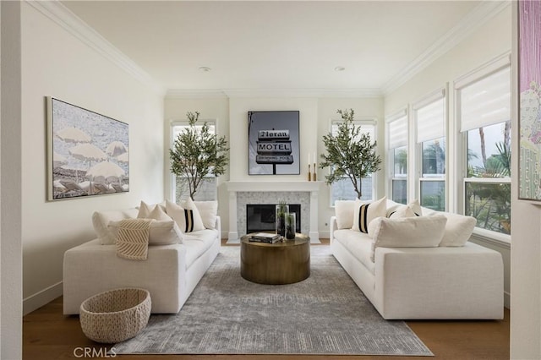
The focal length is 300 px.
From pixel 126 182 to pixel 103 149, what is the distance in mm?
709

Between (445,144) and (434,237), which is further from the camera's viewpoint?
(445,144)

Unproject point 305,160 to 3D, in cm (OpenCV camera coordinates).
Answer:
(67, -36, 580)

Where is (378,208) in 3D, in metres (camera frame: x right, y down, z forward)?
(1.37, 0.36, 3.86)

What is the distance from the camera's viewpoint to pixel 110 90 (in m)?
4.01

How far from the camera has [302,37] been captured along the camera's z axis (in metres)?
3.55

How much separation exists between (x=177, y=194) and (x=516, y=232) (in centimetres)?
550

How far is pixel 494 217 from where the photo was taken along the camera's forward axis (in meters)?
3.01

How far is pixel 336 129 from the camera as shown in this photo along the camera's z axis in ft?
19.5

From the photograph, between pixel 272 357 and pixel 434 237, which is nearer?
pixel 272 357

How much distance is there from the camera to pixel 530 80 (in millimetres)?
1287

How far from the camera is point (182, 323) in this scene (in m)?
2.40

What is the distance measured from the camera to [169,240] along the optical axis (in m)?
2.66

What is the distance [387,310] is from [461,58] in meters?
2.86

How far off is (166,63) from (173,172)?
1924 mm

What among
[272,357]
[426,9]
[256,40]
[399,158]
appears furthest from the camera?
[399,158]

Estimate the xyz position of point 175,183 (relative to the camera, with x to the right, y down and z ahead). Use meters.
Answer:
(-1.88, 0.08, 6.02)

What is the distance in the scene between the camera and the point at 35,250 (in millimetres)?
2750

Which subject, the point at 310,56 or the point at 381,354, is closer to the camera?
the point at 381,354

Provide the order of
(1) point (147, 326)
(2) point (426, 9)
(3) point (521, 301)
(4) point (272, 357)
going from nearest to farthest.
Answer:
(3) point (521, 301), (4) point (272, 357), (1) point (147, 326), (2) point (426, 9)

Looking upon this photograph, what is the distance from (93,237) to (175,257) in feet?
5.49

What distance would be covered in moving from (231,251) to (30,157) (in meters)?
2.93

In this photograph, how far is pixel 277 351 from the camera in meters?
2.01
